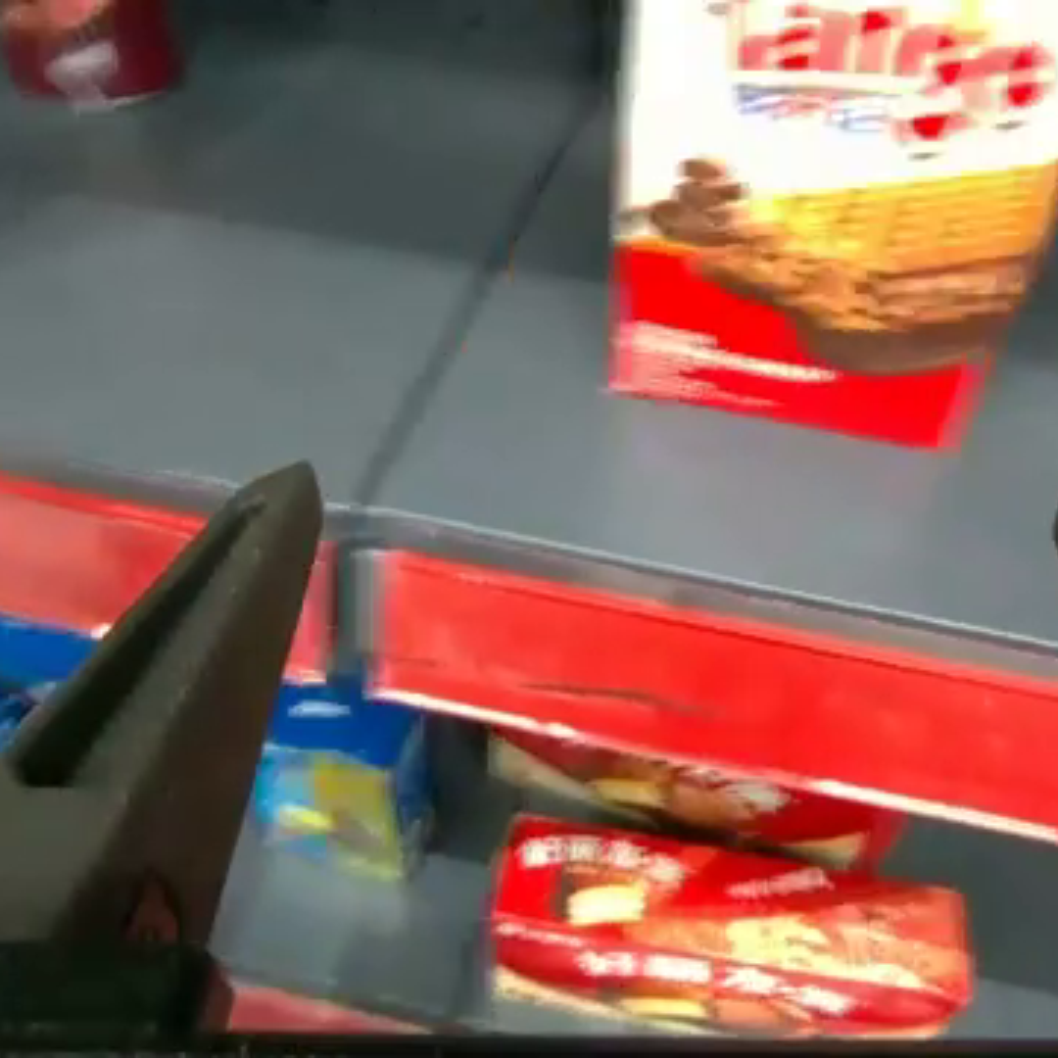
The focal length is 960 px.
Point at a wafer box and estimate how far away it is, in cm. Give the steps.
Location: (850, 204)
Endpoints: (615, 217), (1056, 225)
Span in the image = sqrt((1056 - 615)**2 + (225 - 217)**2) = 441 px
True span ~ 11.0 cm
Distance from the camera = focal length * true span / span in the image = 960 * 11.0 / 441 = 23.9 cm
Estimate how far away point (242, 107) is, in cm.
39.5
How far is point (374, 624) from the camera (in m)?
0.251
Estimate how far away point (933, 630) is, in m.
0.237
